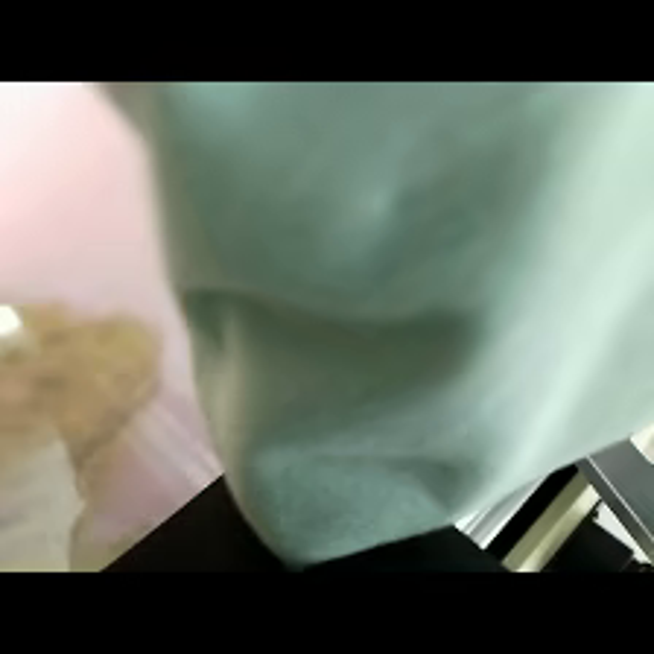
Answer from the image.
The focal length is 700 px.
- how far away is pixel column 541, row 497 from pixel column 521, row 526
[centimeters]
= 3.5
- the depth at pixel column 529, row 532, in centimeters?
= 60.7
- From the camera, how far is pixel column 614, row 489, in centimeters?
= 38.8
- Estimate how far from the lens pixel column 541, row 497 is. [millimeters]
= 629
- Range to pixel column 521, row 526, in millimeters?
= 616
